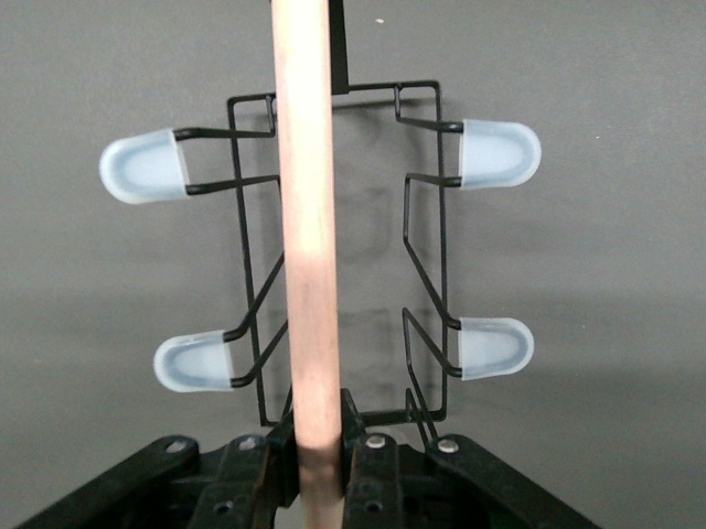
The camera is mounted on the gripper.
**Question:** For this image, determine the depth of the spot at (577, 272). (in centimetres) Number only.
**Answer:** 29.8

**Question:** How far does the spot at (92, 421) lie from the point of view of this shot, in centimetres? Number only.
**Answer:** 33.4

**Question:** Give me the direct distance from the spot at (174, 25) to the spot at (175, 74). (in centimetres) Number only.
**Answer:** 3.1

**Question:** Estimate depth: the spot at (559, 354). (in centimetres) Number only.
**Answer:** 30.8

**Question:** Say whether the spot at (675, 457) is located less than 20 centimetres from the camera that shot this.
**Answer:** no

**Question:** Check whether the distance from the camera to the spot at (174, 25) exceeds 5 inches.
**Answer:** yes

